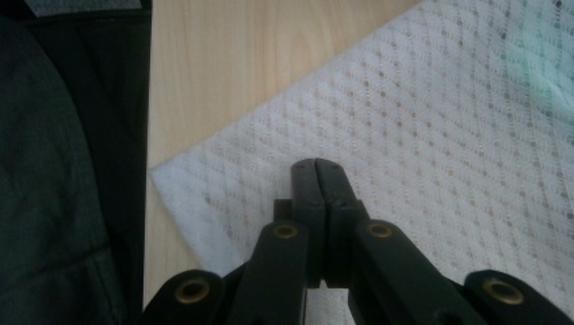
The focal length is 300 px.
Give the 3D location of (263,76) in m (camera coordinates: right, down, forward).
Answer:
(-0.010, -0.037, 0.126)

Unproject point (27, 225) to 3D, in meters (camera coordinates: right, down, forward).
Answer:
(-0.135, 0.033, 0.152)

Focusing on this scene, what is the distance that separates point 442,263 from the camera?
0.111 m

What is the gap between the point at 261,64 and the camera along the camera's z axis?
12.7cm

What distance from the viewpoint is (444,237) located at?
0.370 ft

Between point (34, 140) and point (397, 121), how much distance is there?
19.6 centimetres

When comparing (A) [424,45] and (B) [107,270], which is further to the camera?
(B) [107,270]

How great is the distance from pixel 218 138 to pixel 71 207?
11.4 centimetres

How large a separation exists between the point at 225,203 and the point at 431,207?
8.1 cm

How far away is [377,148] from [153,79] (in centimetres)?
9.9

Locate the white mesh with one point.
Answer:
(440, 122)

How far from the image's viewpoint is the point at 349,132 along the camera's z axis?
0.405ft

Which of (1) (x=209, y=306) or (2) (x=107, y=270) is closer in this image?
(1) (x=209, y=306)

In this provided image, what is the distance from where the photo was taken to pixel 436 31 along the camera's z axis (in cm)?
13.4

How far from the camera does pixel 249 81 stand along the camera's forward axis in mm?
125

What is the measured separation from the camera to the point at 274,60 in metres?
0.128

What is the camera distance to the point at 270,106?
0.407 ft

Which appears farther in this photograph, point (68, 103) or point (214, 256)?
point (68, 103)
